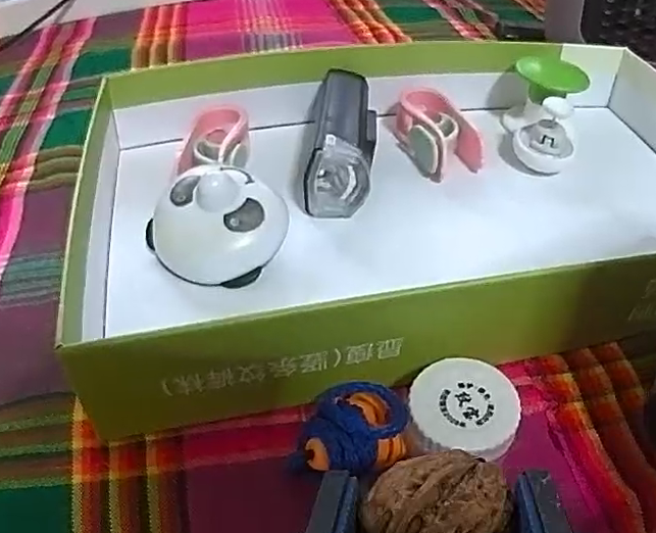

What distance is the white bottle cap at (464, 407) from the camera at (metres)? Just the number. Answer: 0.139
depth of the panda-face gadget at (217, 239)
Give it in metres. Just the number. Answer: 0.187
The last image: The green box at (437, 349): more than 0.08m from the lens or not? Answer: yes
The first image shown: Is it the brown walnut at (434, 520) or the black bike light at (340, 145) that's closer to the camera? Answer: brown walnut
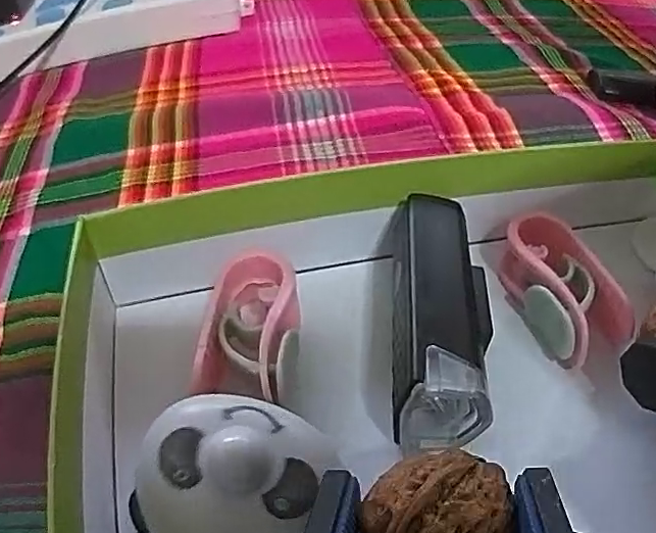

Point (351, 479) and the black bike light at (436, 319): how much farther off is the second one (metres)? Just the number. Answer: 0.025
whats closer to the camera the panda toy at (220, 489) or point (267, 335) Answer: panda toy at (220, 489)
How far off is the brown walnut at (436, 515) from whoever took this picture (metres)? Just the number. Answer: 0.103
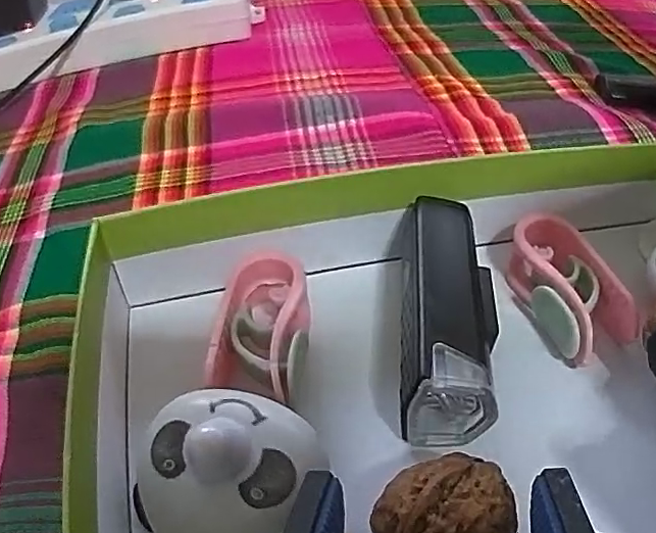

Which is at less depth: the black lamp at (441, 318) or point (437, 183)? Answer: black lamp at (441, 318)
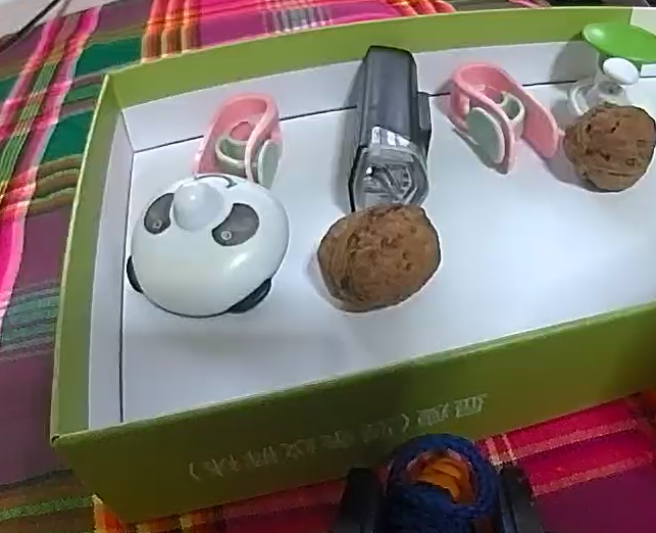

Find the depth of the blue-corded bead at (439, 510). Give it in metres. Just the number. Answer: 0.103
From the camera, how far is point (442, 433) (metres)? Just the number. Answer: 0.121
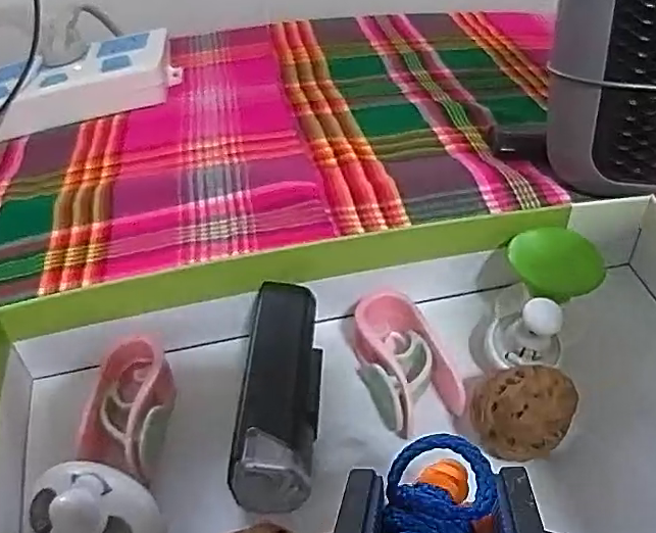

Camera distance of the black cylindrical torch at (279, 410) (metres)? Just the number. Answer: 0.160
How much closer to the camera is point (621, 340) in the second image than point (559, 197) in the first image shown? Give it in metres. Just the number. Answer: 0.071
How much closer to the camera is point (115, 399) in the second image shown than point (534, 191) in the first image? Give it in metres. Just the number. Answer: 0.073
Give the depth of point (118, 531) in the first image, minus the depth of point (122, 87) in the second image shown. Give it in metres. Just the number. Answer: -0.160
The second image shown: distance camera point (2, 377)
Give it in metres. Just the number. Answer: 0.168
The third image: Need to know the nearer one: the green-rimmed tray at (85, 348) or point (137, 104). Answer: green-rimmed tray at (85, 348)
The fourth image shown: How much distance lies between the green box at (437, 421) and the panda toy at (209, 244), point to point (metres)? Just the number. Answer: 0.074
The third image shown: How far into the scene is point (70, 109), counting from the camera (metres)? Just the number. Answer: 0.298
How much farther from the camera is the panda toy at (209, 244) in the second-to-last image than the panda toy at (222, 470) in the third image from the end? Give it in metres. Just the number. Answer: 0.033
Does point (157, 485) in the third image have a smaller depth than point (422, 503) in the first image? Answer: no
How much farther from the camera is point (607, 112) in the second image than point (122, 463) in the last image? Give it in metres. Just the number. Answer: 0.093
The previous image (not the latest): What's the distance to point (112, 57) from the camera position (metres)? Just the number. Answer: 0.296
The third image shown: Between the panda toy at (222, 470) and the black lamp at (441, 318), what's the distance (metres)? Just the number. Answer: 0.060
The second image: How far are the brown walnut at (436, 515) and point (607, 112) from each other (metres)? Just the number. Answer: 0.218
